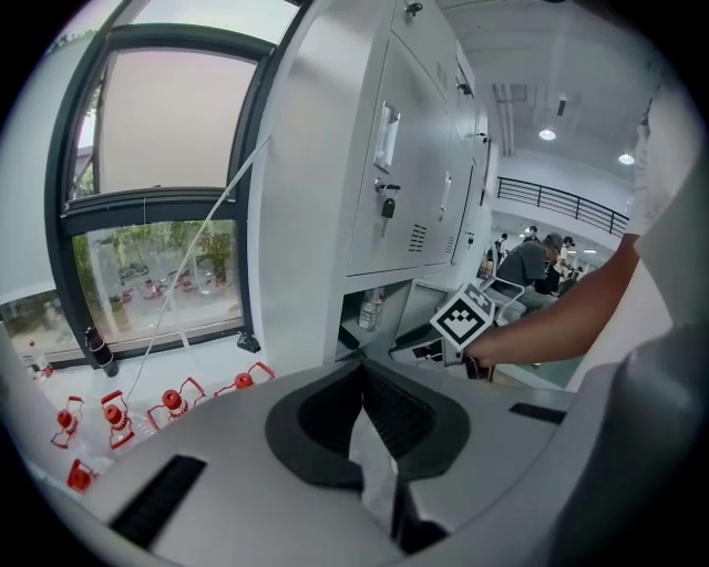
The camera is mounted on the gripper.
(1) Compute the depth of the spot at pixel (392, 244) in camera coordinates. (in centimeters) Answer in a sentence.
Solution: From where the picture was taken, the spot at pixel (392, 244) is about 31.6 cm away.
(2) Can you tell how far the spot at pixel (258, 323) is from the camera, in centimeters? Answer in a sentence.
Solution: The distance from the camera to the spot at pixel (258, 323) is 75.0 cm.
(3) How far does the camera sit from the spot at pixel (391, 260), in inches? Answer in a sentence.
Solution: The spot at pixel (391, 260) is at a depth of 13.1 in.
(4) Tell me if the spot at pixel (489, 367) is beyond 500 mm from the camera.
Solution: nope
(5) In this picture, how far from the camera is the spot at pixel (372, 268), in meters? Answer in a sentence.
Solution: From where the picture was taken, the spot at pixel (372, 268) is about 0.298 m away.
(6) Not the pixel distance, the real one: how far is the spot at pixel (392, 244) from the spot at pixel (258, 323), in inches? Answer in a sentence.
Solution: As the crow flies, the spot at pixel (392, 244) to the spot at pixel (258, 323) is 30.1 in.
